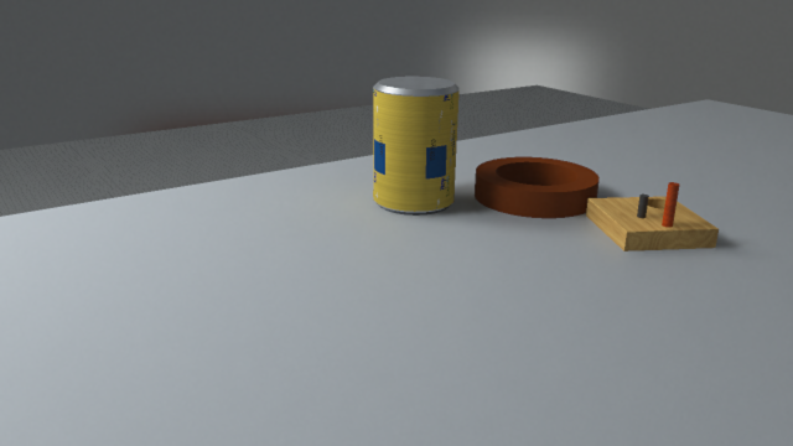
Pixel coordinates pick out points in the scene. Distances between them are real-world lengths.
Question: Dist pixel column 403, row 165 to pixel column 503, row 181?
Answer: 9.8 cm

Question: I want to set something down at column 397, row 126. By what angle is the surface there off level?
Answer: 90°

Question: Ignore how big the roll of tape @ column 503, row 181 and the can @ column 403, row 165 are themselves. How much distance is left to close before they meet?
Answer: 2.3 cm

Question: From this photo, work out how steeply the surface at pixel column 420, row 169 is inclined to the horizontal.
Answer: 90°

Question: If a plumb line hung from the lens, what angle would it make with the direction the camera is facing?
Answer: 69°

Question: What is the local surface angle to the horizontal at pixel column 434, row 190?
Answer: 90°

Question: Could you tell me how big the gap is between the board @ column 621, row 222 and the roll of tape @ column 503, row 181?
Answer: 0.4 cm

